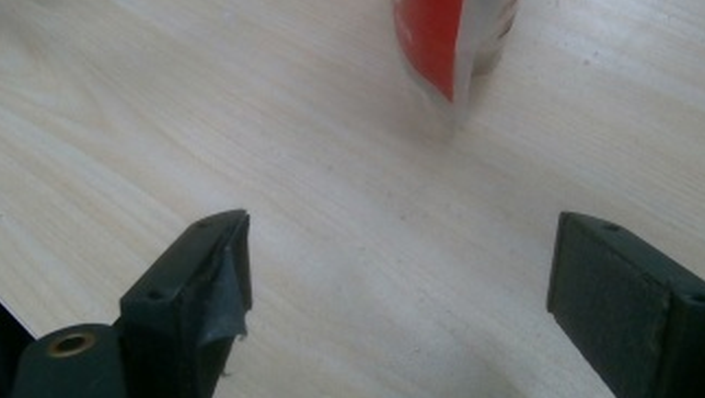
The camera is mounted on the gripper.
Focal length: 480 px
Question: Distance from pixel [117, 180] to pixel [353, 121]?
A) 5.1 cm
B) 14.1 cm
C) 8.5 cm
Answer: C)

Question: Tell me: pixel [68, 132] or pixel [414, 326], which is nearer the camera?
A) pixel [68, 132]
B) pixel [414, 326]
Answer: B)

Question: how far away is pixel [1, 193] from the camera in this shot
A) 16.5 cm
B) 10.8 cm
Answer: A)

Question: Is pixel [353, 121] more in the foreground than pixel [640, 267]?
A) No
B) Yes
Answer: A)

Question: Depth estimate for pixel [117, 180], please.
A) 16.5 cm
B) 35.1 cm
Answer: A)

Question: What depth would a depth sensor at the camera report for pixel [182, 189]?
A) 16.2 cm
B) 46.3 cm
C) 27.4 cm
Answer: A)

